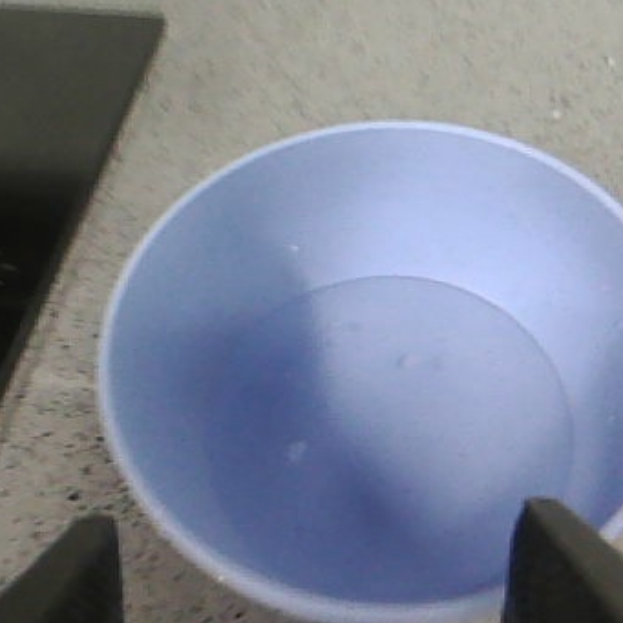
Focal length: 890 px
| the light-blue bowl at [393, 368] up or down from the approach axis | down |
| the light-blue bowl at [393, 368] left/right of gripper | right |
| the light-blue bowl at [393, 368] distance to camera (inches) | 11.5 |
